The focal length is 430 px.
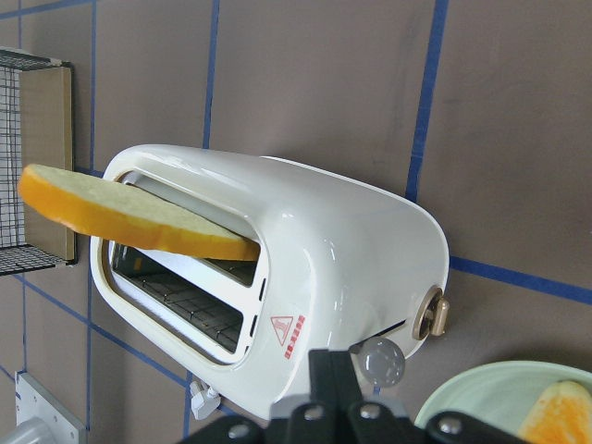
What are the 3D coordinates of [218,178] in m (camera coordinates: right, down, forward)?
(-0.047, -0.026, 0.255)

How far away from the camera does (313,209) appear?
0.727 feet

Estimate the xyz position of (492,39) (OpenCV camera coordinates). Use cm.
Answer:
(13.7, -12.8, 30.1)

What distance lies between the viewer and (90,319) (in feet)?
2.223

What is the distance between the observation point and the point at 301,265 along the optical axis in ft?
0.696

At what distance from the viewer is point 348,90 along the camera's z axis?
37.1 centimetres

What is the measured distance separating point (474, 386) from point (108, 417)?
23.00 inches

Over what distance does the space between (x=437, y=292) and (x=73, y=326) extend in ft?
2.095

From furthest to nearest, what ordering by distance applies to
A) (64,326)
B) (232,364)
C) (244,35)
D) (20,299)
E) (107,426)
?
(20,299)
(64,326)
(107,426)
(244,35)
(232,364)

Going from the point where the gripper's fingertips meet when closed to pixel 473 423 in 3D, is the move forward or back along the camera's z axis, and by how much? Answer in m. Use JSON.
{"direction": "back", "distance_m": 0.054}

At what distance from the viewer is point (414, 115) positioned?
339 mm

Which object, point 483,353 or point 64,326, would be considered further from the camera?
point 64,326

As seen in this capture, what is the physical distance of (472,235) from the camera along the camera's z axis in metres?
0.321

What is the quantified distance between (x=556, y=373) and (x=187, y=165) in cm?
27.5

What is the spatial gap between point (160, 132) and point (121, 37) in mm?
148

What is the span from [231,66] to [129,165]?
0.202 metres

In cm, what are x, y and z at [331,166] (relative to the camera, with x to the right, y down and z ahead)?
(3.0, -5.1, 38.8)

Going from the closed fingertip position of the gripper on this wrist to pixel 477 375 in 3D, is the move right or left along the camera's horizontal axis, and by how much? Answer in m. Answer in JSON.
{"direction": "right", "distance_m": 0.117}

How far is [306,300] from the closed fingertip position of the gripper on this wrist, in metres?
0.054

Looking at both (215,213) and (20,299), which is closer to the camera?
(215,213)

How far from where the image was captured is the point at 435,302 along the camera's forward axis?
295mm

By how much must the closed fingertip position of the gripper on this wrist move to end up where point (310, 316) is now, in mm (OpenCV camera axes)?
(-6, -12, 49)

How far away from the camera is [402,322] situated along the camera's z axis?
26.6 centimetres

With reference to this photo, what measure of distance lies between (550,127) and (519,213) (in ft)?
0.198

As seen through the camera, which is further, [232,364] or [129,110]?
[129,110]

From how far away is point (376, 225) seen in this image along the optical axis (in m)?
0.248

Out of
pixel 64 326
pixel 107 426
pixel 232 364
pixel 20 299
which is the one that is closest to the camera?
pixel 232 364
